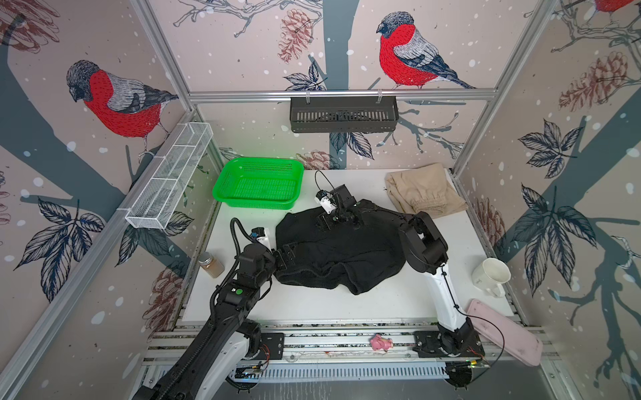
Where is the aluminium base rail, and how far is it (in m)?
(375, 350), 0.738 m
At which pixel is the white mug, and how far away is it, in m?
(488, 276), 0.780 m
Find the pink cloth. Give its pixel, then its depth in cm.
(517, 344), 71.3 cm
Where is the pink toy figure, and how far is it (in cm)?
(378, 343), 72.4 cm
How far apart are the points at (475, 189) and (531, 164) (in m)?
0.328
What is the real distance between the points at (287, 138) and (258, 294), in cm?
72.0
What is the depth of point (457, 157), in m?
1.205
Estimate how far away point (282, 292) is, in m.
0.865
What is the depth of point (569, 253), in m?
0.669
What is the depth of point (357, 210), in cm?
75.2
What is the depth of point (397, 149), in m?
1.183
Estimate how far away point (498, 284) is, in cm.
76.6
